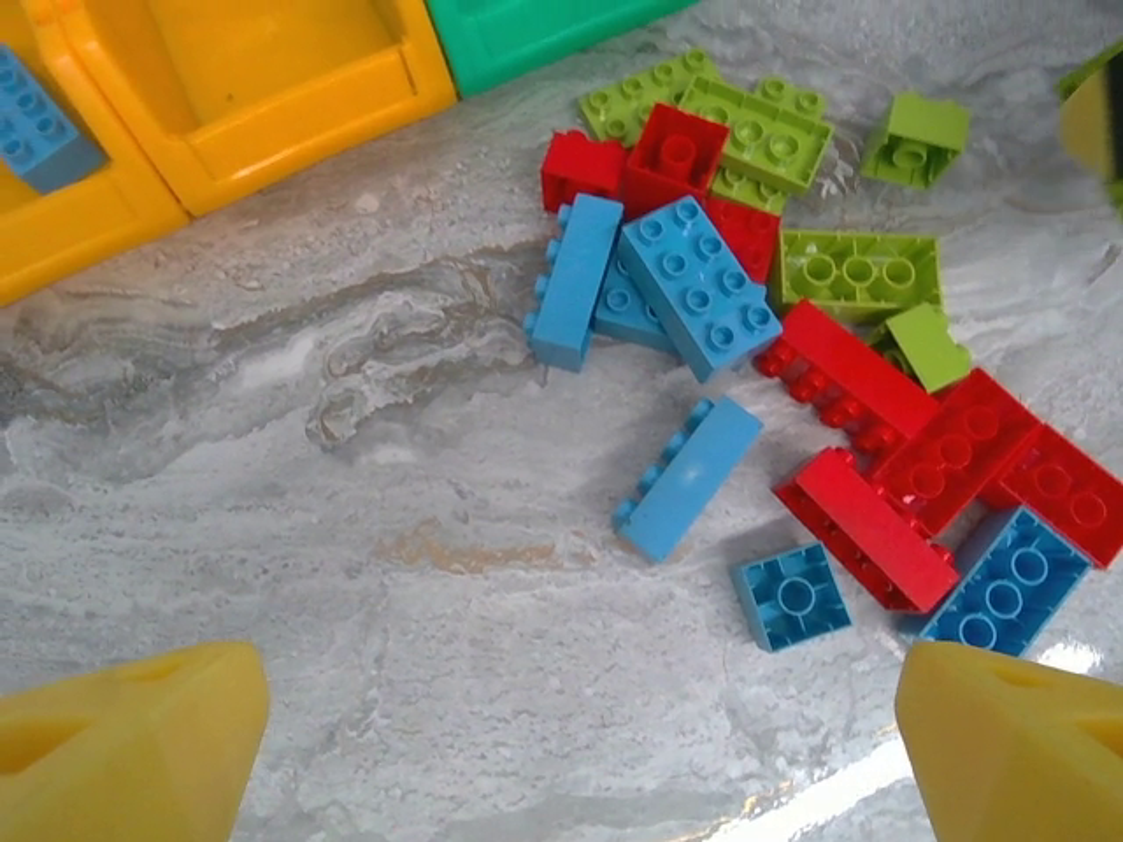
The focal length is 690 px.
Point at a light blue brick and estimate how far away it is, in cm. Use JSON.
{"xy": [790, 595], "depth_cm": 25.4}
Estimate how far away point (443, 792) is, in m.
0.255
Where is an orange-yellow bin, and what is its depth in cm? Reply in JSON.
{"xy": [236, 92], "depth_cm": 31.8}
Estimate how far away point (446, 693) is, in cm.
26.3
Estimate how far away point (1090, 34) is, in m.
0.323
